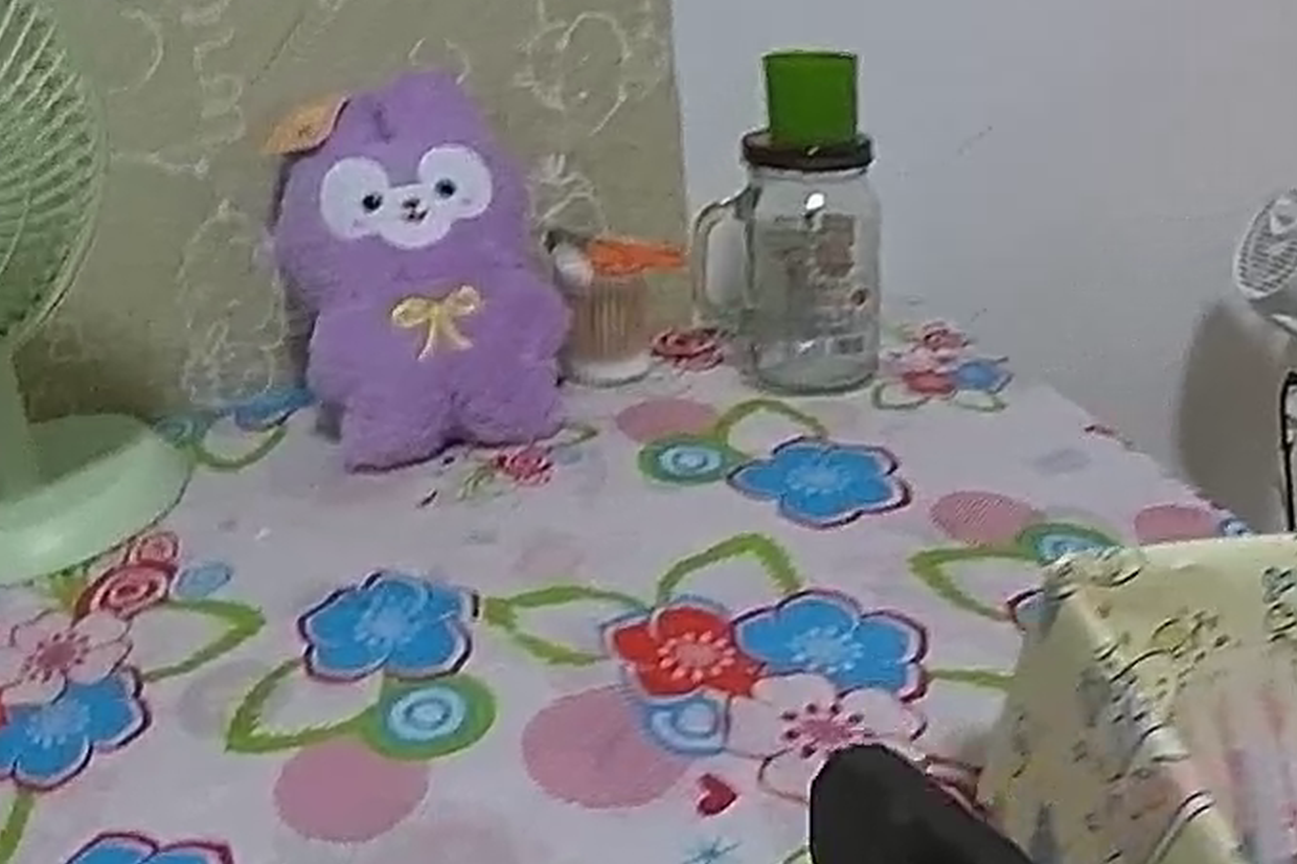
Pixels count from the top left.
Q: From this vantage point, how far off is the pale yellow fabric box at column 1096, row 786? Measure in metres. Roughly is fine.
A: Close to 0.25 metres.
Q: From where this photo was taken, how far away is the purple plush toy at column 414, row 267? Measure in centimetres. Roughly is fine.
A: About 59 centimetres from the camera.
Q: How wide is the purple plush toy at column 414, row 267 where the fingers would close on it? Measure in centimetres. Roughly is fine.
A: I'd say 12 centimetres.
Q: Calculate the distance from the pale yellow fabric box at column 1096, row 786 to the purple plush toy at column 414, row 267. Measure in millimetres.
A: Around 441 millimetres.
